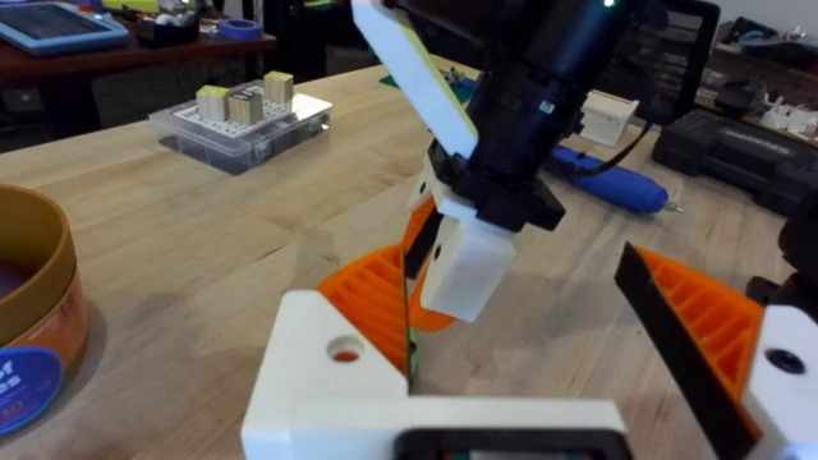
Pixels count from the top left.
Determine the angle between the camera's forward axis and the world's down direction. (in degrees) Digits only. 55
